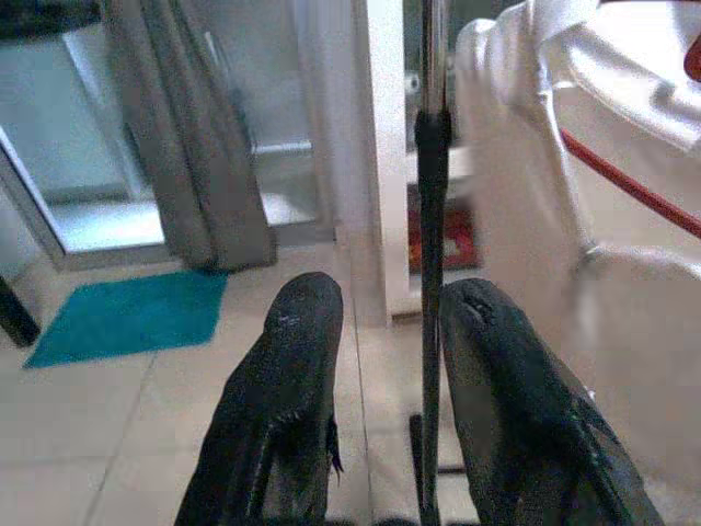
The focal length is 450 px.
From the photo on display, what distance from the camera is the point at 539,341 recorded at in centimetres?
7.3

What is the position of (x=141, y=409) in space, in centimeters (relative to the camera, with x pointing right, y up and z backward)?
(-50.0, -34.7, -104.7)

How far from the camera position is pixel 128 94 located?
993mm

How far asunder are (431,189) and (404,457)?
717 mm

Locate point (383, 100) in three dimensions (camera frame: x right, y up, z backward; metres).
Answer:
(0.054, 0.296, -0.820)

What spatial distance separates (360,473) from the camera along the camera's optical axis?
2.930 ft

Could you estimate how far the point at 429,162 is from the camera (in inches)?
14.16

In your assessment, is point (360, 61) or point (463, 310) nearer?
point (463, 310)

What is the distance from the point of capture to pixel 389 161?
88.1 centimetres

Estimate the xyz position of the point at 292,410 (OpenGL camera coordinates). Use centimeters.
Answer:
(-0.9, -2.1, -6.3)

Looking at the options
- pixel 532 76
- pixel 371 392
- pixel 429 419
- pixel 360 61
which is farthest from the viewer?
pixel 371 392

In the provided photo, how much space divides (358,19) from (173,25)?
0.42 meters

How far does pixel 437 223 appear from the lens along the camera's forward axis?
0.39 metres

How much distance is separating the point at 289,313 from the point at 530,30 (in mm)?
273

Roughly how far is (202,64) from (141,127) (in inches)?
8.08

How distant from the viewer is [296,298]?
83 millimetres

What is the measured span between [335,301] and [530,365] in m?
0.04

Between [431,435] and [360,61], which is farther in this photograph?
[360,61]

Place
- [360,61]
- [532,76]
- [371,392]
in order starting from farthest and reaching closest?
1. [371,392]
2. [360,61]
3. [532,76]

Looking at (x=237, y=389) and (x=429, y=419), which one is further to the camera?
(x=429, y=419)

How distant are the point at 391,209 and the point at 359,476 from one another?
1.783 ft

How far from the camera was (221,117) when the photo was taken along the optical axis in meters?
1.05

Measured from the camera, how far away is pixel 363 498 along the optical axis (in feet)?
2.81
